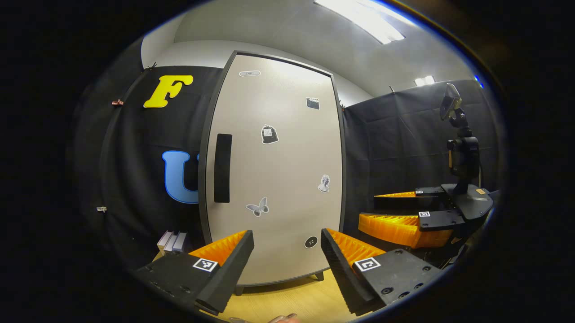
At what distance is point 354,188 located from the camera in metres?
1.188

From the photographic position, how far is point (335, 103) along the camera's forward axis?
0.423 m

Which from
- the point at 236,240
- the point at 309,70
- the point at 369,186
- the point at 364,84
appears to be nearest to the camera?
the point at 236,240

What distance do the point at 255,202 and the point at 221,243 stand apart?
0.637 ft

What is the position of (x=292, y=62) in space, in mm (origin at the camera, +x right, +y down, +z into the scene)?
(22, -402, 385)

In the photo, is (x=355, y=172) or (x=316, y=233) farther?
(x=355, y=172)

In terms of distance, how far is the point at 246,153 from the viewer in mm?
299

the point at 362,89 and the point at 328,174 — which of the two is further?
the point at 362,89

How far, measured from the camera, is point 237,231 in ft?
0.888

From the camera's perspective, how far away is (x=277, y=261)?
11.52 inches

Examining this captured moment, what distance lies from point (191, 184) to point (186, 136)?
0.955 ft

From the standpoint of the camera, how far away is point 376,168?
41.81 inches

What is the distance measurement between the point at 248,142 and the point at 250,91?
160mm

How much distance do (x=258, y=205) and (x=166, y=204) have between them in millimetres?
604

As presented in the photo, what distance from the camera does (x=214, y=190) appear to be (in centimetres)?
26.1

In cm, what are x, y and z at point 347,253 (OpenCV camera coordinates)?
(4.8, 8.0, 8.3)

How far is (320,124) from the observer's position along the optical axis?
384 mm

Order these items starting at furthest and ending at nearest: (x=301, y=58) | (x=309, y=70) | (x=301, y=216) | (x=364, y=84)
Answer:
(x=364, y=84) > (x=301, y=58) > (x=309, y=70) > (x=301, y=216)

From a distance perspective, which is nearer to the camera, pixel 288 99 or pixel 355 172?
pixel 288 99

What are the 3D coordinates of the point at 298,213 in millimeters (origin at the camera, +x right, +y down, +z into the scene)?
(32, 138, 331)

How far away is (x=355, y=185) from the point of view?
1183mm

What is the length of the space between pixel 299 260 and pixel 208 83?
1.150 metres

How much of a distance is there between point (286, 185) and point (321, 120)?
23.2 centimetres
